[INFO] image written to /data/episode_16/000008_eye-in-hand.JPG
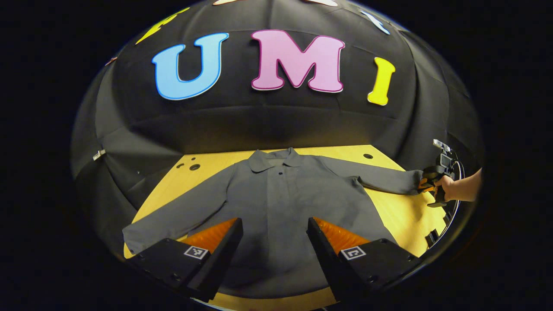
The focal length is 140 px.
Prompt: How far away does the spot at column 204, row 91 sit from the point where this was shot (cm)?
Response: 41.0 centimetres

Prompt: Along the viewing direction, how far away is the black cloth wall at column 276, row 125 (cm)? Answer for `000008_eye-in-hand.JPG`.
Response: 56.4 centimetres

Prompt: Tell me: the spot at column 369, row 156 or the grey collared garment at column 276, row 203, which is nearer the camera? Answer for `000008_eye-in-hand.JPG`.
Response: The grey collared garment at column 276, row 203

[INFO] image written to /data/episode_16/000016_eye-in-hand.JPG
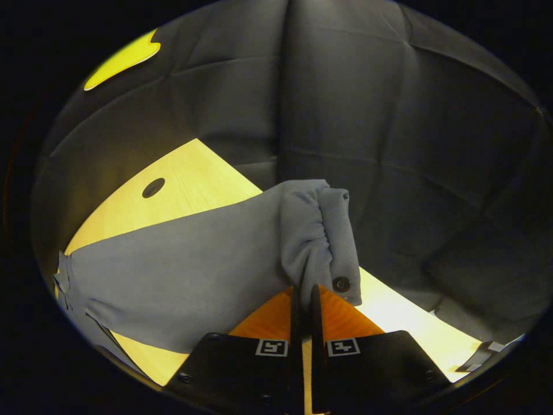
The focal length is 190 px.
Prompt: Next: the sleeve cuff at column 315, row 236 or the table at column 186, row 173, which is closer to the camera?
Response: The sleeve cuff

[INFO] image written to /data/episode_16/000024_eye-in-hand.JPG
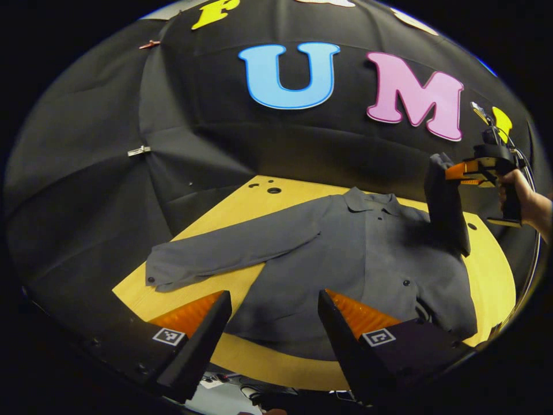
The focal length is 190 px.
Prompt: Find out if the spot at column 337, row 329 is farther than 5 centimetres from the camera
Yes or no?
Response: Yes

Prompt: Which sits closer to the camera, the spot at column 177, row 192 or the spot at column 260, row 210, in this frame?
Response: The spot at column 260, row 210

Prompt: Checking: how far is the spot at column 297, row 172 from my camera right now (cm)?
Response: 73.1 centimetres

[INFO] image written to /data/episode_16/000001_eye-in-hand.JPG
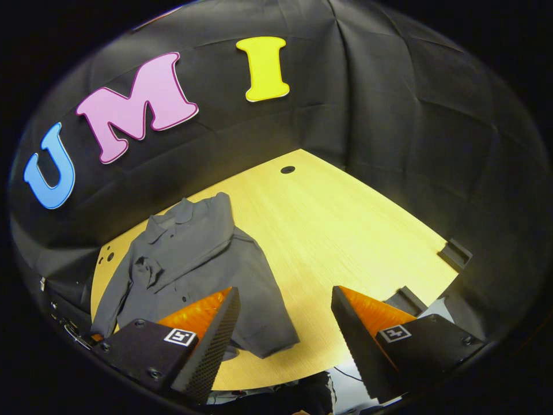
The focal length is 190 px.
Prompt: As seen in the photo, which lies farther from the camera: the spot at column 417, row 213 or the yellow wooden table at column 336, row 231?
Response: The spot at column 417, row 213

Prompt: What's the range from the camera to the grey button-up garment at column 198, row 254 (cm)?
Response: 42.0 centimetres

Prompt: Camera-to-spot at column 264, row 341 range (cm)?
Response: 22.2 centimetres

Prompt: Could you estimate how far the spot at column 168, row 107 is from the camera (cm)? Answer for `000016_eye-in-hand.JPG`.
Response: 29.8 centimetres

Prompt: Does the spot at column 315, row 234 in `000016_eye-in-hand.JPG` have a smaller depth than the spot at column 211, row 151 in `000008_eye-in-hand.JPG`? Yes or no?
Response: Yes

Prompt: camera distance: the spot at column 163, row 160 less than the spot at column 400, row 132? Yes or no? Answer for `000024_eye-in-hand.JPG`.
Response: No

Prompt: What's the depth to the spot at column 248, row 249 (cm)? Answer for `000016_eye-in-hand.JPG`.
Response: 17.0 centimetres

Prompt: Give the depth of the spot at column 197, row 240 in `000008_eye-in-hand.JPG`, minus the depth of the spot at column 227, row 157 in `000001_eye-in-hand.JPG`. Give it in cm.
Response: -56.7 centimetres

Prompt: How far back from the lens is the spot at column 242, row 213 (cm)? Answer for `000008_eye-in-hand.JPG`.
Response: 32.6 centimetres

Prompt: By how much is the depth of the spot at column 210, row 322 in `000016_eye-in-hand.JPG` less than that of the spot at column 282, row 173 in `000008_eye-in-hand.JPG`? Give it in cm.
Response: 35.7 centimetres

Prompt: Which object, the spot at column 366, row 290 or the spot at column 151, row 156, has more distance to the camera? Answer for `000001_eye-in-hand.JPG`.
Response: The spot at column 151, row 156

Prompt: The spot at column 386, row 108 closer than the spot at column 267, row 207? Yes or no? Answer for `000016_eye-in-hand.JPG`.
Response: No

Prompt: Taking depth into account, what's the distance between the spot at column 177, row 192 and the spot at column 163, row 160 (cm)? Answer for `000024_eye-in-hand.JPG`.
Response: 17.9 centimetres

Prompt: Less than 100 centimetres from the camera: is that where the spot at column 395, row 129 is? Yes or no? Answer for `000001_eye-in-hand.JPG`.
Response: Yes

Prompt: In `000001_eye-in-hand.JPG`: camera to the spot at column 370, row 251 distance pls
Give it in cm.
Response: 31.9 centimetres

